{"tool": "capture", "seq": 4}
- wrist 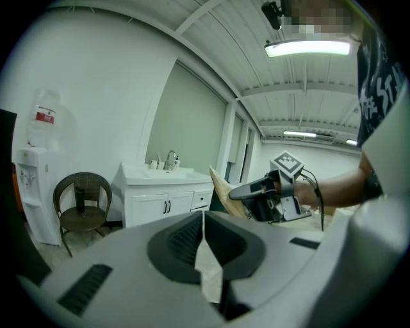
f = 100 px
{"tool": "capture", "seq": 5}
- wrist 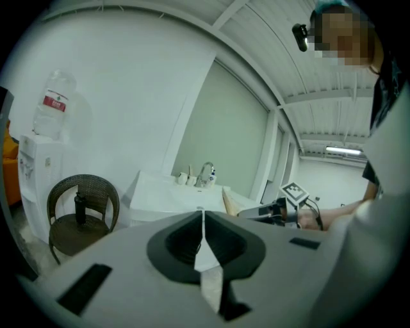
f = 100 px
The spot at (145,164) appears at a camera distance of 2.3 feet.
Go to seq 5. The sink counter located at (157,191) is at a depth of 1.6 feet.
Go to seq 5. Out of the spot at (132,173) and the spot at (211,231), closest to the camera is the spot at (211,231).
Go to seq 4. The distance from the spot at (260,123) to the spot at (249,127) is 1.8 feet.
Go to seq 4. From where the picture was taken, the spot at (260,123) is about 10.9 feet away.
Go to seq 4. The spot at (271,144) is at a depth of 13.5 feet.
